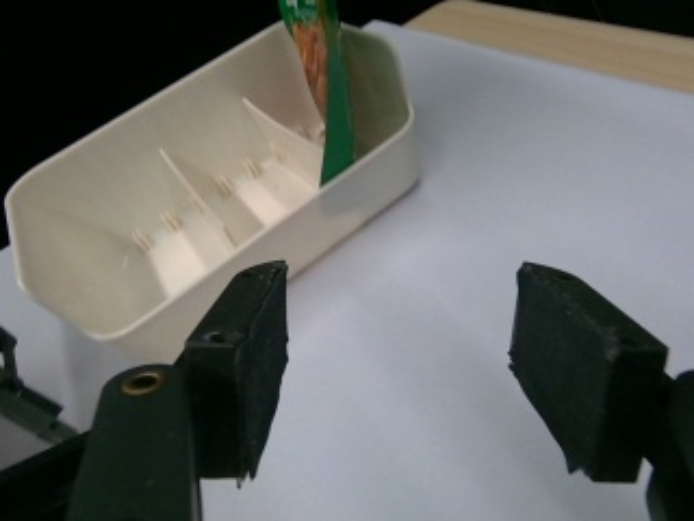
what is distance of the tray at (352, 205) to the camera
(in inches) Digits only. 11.2
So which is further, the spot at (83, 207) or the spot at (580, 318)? spot at (83, 207)
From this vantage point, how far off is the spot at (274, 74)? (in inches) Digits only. 14.1
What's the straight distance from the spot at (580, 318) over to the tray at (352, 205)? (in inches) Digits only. 8.5
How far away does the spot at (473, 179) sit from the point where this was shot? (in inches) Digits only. 12.1
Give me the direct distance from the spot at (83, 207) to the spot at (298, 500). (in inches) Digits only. 9.7
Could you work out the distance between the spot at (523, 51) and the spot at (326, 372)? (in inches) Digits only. 14.1
